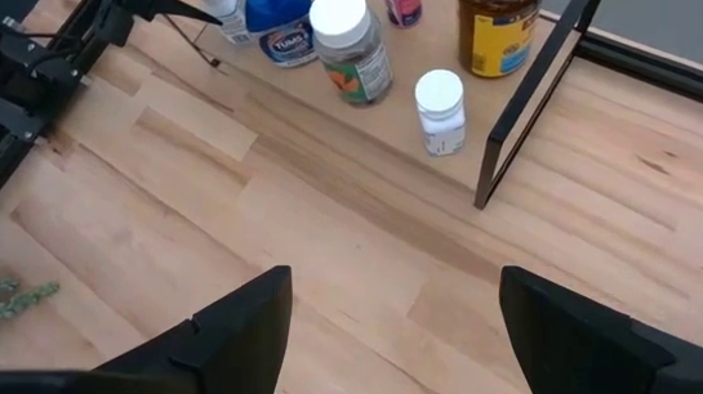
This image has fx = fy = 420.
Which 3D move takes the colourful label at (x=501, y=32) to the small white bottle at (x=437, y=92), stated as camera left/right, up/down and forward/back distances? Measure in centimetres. 5.5 cm to the left / 5.3 cm down / 0.9 cm back.
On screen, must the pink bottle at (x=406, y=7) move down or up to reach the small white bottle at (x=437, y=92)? Down.
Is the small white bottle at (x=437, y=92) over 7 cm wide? No.
